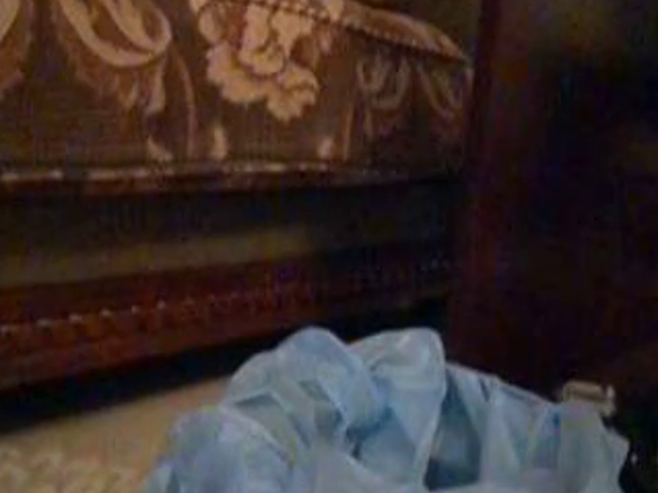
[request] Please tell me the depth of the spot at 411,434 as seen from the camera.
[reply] 377 millimetres
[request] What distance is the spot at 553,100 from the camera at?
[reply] 855 millimetres
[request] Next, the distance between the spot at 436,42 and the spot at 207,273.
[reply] 515 millimetres
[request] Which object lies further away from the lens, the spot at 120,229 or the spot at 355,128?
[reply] the spot at 355,128
